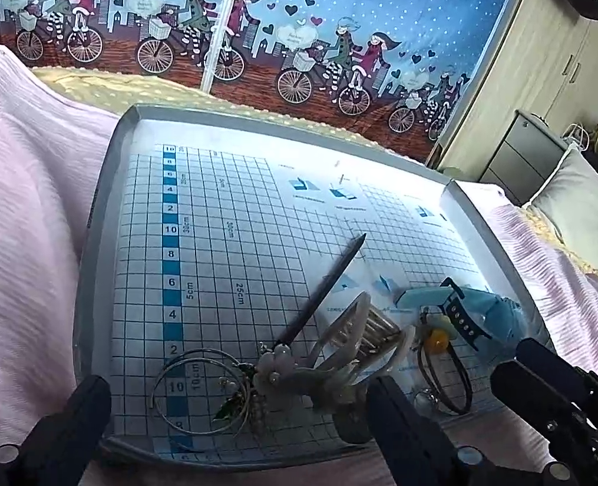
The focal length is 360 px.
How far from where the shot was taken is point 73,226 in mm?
153

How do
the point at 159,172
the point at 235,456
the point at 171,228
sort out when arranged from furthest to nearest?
the point at 159,172, the point at 171,228, the point at 235,456

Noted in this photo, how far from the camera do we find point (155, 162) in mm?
249

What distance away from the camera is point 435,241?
0.332 meters

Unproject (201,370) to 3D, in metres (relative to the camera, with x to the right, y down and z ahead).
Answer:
(-0.045, 0.060, 0.159)

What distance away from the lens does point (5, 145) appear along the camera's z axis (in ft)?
0.551

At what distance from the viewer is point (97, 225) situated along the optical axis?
0.531ft

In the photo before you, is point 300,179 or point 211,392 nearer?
point 211,392

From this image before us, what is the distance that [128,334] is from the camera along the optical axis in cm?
15.5

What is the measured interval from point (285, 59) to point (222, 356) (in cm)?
84.6

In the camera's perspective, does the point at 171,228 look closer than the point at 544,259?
Yes

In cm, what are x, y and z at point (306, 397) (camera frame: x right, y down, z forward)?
(0.5, 7.6, 16.9)

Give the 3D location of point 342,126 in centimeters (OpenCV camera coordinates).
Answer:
(13.1, -33.4, 100.6)

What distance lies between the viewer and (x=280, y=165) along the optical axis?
0.311m

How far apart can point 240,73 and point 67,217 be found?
810 mm

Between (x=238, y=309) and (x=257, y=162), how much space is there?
0.500ft

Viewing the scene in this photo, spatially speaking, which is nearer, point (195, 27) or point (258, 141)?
point (258, 141)

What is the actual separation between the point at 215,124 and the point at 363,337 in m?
0.212

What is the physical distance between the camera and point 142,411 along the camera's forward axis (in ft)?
0.436

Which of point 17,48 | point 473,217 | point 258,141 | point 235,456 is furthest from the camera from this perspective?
point 17,48

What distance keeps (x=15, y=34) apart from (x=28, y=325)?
97.1cm

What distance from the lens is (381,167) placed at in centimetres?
35.4

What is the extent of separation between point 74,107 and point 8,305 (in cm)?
20.1
